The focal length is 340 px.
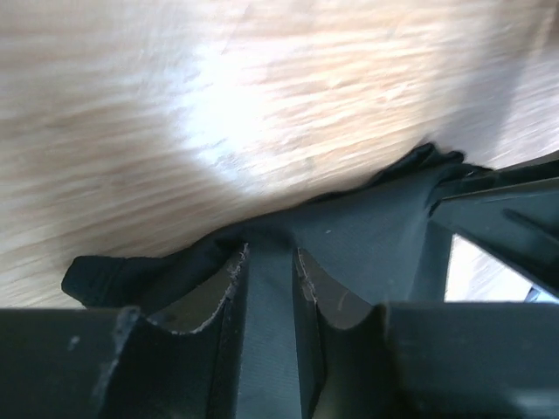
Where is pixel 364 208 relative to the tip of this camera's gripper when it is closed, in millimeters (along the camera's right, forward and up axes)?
(46, 26, 20)

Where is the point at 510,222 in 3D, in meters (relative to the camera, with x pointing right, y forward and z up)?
(0.121, 0.178, -0.006)

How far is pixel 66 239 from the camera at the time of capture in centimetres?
11.2

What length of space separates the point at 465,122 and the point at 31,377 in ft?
0.803

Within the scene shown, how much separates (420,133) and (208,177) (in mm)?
129

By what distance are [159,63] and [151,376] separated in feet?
0.305

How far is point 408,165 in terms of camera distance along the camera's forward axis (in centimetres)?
19.7

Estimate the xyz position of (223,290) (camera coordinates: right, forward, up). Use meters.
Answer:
(-0.016, 0.094, -0.022)

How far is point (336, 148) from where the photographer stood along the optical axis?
0.534 ft

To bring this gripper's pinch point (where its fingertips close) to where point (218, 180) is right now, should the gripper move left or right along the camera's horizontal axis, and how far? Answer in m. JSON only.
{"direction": "left", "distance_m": 0.021}

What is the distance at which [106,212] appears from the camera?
11.5 cm

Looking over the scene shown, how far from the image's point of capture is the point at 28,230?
0.104m

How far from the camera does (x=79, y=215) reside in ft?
0.363

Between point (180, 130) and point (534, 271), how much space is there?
18.9cm

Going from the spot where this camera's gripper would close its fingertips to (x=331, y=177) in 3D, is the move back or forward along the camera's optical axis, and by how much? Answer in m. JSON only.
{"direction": "forward", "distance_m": 0.020}

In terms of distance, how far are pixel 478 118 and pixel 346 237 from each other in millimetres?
130

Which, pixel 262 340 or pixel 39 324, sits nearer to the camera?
pixel 39 324

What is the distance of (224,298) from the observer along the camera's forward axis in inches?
3.48

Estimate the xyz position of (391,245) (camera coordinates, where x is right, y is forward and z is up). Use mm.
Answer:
(64, 197, -20)

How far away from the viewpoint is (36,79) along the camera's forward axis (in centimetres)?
8.9

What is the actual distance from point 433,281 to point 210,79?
20.9 cm

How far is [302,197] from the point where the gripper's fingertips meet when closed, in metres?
0.032

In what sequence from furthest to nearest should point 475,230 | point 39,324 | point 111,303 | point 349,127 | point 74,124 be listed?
point 475,230 → point 349,127 → point 111,303 → point 74,124 → point 39,324

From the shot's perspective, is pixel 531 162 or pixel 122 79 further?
pixel 531 162

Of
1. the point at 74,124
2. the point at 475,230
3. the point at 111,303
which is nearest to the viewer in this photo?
the point at 74,124

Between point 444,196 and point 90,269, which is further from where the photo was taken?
point 444,196

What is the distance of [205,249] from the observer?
0.139 metres
